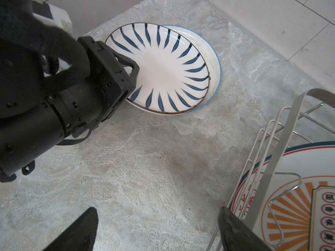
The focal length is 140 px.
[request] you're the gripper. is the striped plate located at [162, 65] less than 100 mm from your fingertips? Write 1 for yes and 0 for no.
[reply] 0
